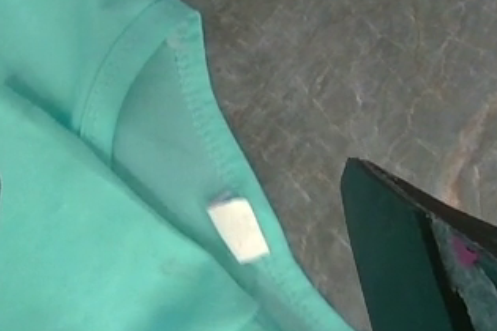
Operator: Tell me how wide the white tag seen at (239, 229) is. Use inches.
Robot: 0.6 inches or so.
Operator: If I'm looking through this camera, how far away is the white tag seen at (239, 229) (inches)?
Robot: Maybe 9.9 inches.
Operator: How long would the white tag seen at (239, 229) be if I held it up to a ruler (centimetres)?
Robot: It's about 2.6 centimetres long.
